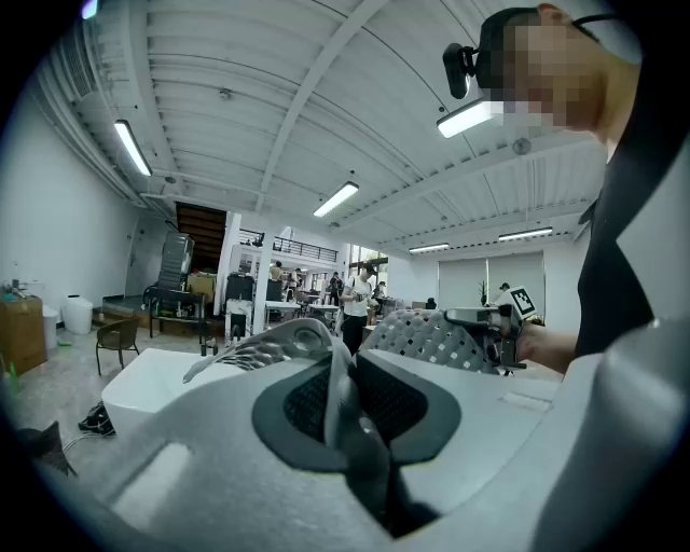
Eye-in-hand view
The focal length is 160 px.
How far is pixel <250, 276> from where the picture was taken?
Around 330.1 centimetres.
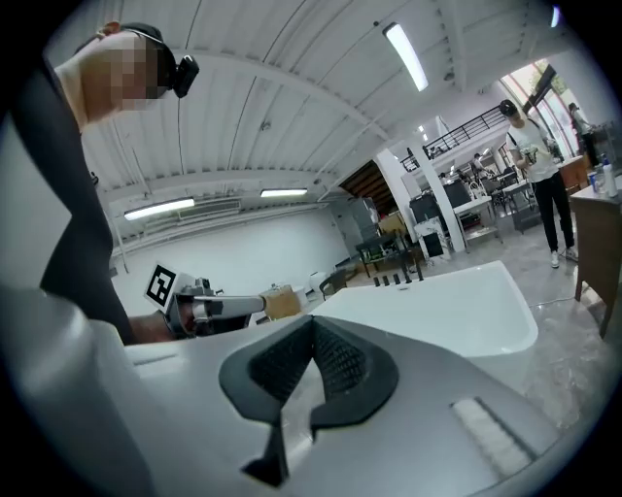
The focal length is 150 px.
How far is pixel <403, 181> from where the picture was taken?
Around 384.7 centimetres.
